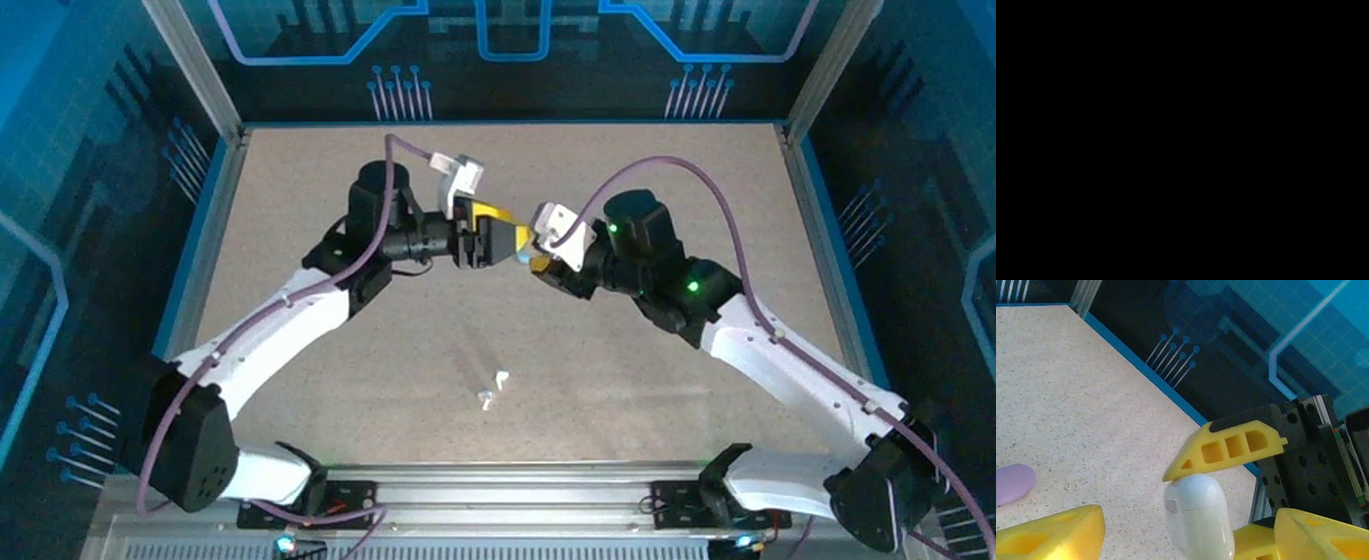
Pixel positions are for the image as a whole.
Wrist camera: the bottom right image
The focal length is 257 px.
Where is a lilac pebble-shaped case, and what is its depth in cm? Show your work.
Location: (1008, 483)
Edges: (1000, 467), (1013, 501)
Size in the image = sqrt((1013 - 1000)**2 + (501 - 467)**2) = 36 px
True size ~ 4.6 cm
Depth = focal length * true size / size in the image = 257 * 4.6 / 36 = 32.8 cm
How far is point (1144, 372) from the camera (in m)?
0.743
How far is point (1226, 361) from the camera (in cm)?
67.7
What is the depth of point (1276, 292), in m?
0.573
